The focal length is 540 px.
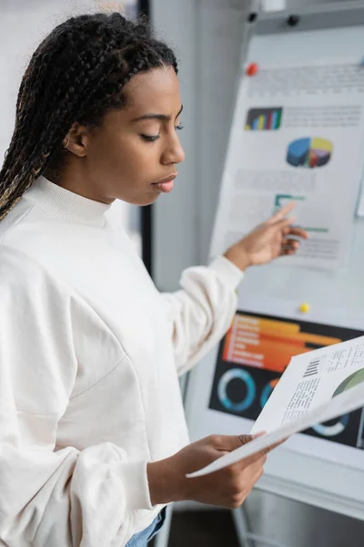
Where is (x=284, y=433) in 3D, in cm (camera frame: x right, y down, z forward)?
(9, 15, 50)

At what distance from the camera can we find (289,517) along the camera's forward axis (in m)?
1.54

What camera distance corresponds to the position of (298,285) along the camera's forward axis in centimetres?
117

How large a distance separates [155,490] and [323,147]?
2.61ft

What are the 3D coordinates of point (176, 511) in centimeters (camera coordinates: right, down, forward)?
(-2, 86, 193)

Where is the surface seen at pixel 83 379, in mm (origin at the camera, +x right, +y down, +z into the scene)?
(-127, 137, 691)

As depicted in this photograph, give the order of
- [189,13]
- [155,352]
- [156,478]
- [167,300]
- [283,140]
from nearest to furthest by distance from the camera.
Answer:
[156,478] < [155,352] < [167,300] < [283,140] < [189,13]

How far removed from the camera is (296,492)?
104 centimetres

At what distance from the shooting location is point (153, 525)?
88cm

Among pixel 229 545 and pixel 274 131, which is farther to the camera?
pixel 229 545

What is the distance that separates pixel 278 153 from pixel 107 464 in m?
0.80

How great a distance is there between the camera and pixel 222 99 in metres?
1.67

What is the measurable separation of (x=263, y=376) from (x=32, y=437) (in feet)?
1.97

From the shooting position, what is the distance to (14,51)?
1.65m

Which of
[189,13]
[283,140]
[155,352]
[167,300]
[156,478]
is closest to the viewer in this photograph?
[156,478]

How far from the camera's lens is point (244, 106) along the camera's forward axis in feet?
4.08

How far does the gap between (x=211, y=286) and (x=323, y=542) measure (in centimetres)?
92

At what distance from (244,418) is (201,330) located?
0.26 metres

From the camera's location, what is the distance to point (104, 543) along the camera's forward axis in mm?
629

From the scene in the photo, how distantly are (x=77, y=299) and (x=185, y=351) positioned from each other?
38 cm

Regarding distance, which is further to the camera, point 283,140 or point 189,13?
point 189,13

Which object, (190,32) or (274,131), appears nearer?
(274,131)

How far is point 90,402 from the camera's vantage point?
714 mm
